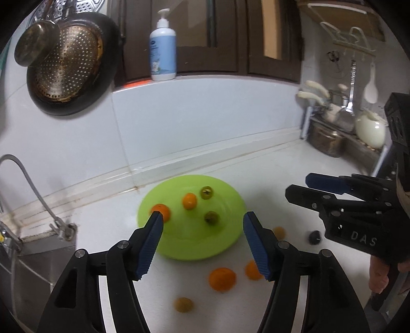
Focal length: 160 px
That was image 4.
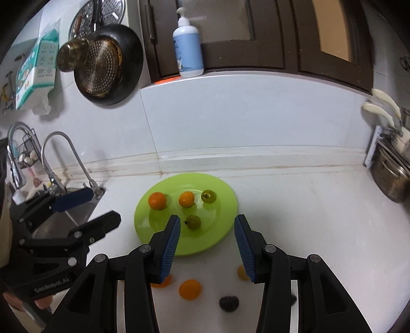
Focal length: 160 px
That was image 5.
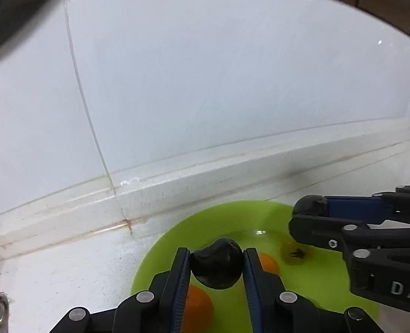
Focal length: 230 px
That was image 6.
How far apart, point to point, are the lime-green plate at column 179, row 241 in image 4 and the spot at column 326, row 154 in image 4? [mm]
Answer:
649
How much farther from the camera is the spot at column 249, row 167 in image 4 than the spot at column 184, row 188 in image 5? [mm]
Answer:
74
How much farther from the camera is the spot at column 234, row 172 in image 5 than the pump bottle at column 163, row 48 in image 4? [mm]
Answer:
164
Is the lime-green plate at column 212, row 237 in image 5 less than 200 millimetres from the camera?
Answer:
nope
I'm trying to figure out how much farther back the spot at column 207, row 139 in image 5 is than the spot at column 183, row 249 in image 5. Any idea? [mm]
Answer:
147
